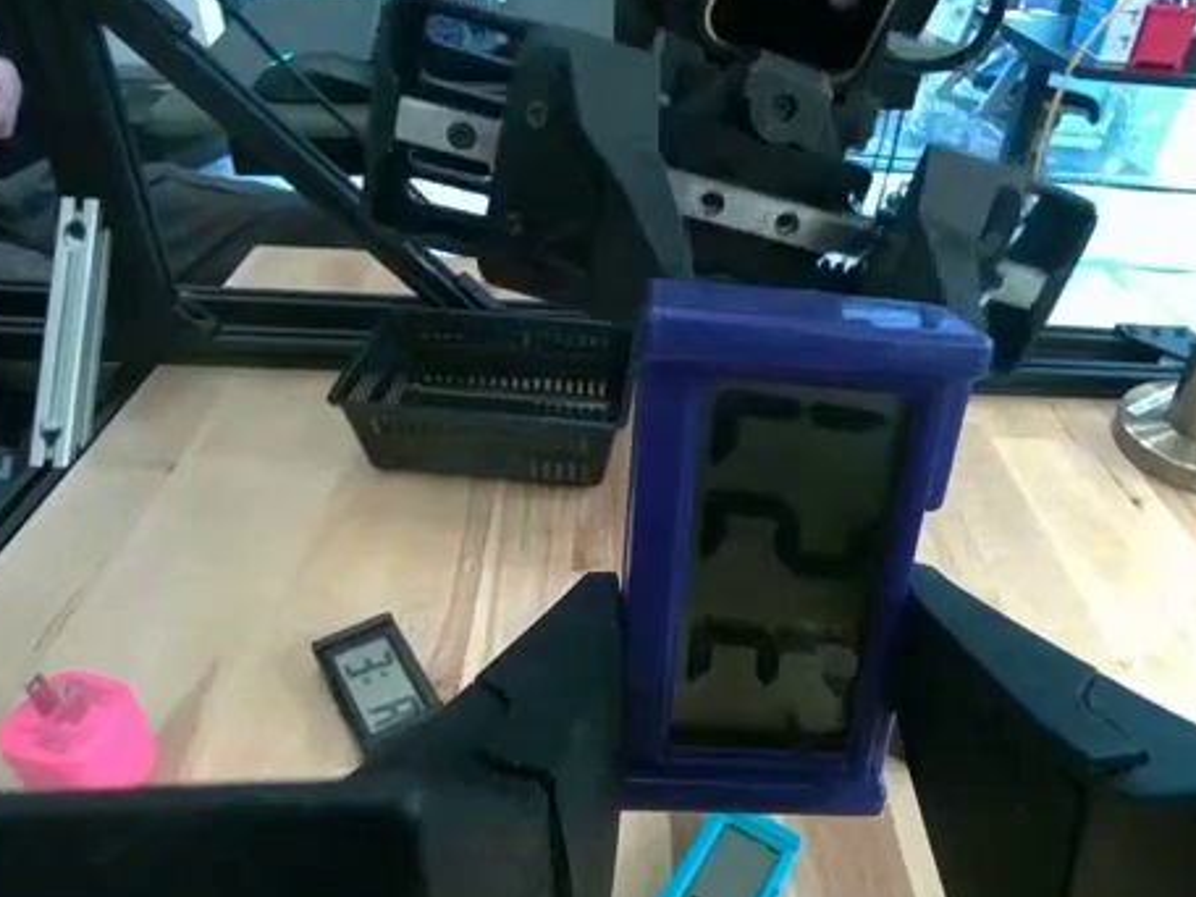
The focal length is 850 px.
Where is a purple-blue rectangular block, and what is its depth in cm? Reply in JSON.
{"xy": [806, 386], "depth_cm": 8.0}
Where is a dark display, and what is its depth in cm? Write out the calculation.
Pixel: (793, 510)
Edge pixels: (695, 555), (871, 582)
Size in pixels = √((871 − 695)² + (582 − 555)²) = 178 px
True size ≈ 1.9 cm
Depth = focal length × true size / size in pixels = 850 × 1.9 / 178 = 9.1 cm
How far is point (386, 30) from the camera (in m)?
0.186
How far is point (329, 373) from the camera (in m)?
0.552
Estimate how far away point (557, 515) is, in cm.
46.4
